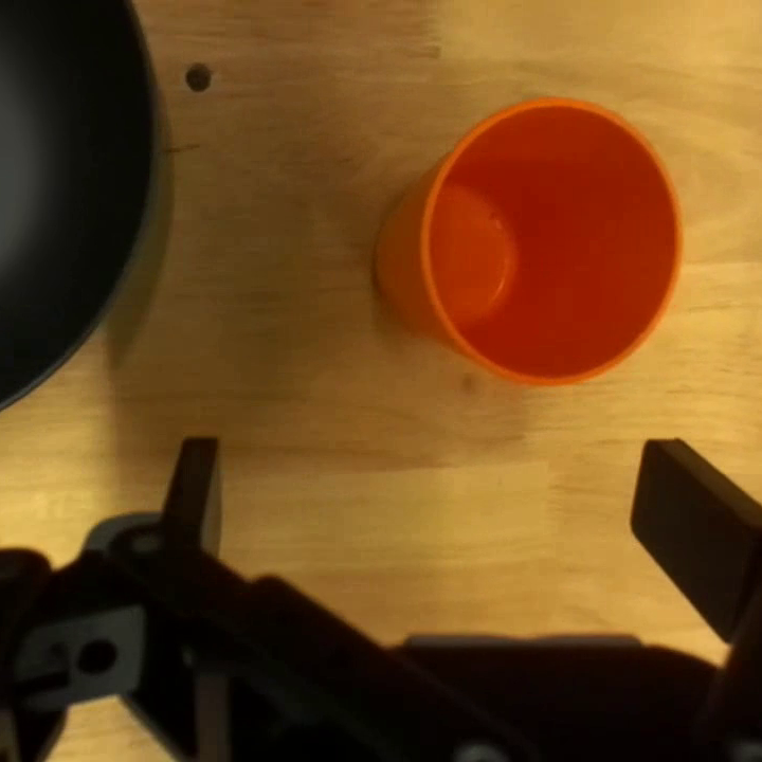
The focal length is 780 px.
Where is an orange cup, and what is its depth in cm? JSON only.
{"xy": [526, 255], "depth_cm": 29.7}
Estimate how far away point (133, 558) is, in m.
0.11
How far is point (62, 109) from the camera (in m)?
0.26
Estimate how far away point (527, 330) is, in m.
0.27
